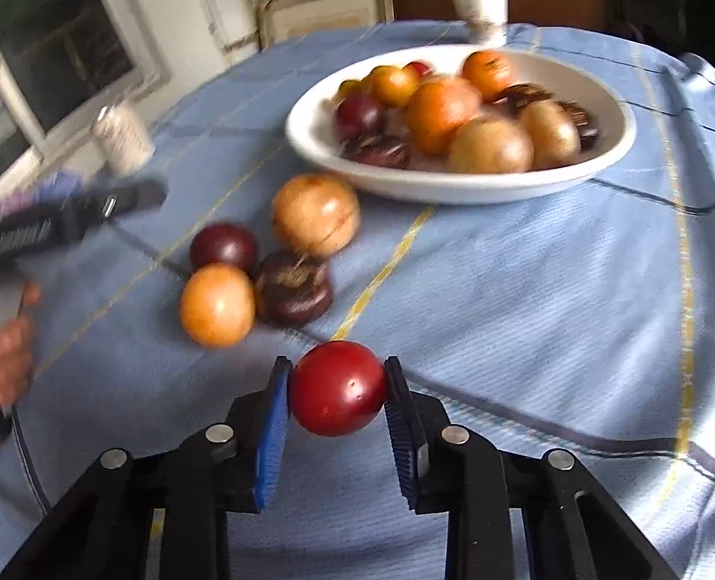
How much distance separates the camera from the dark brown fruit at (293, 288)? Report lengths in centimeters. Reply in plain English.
Roughly 16.1 cm from the viewpoint.
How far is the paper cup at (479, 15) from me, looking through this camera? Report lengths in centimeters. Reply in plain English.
Roughly 34.9 cm.
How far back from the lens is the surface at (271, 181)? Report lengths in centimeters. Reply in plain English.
Its depth is about 25.8 cm.
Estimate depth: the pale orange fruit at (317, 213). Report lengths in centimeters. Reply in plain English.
The camera is 16.7 cm from the pale orange fruit at (317, 213).
